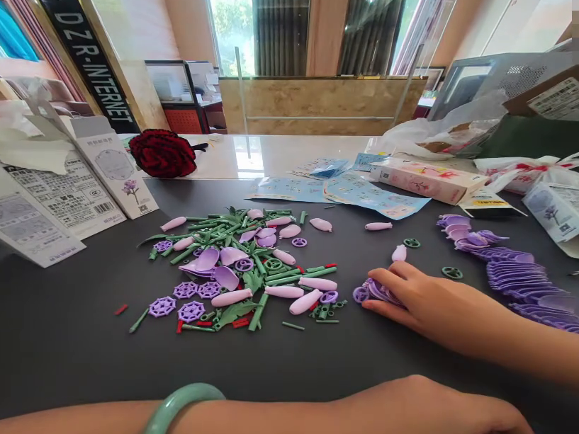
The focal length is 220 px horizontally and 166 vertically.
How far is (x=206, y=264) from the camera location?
0.292 metres

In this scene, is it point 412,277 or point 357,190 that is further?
point 357,190

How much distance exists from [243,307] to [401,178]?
484 millimetres

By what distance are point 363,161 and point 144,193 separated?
0.571 meters

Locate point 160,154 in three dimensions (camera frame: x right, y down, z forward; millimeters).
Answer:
(-304, -195, 517)

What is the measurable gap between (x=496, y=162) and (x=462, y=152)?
0.216m

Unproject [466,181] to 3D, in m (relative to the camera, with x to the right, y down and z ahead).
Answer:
(0.340, -0.091, 0.447)

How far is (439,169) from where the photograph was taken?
50.8 cm

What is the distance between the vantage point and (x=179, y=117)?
9.604 feet

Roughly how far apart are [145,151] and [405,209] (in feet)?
1.943

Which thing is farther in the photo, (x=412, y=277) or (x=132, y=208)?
(x=132, y=208)

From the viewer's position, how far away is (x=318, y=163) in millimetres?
697

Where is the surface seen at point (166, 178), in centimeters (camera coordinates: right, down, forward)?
(-32.3, -13.4, 57.5)

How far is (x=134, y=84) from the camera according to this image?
2.113 m

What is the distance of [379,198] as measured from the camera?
48.2cm

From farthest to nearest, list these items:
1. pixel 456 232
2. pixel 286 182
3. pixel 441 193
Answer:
pixel 286 182
pixel 441 193
pixel 456 232

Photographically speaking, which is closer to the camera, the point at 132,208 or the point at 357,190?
the point at 132,208

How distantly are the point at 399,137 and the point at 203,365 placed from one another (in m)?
0.981

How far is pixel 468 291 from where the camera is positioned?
0.207 metres

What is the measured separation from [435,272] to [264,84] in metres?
2.474

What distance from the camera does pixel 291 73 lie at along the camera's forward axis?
2128 mm

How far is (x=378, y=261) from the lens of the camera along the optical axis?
0.317 metres

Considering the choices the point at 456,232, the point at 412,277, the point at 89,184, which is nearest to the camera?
the point at 412,277
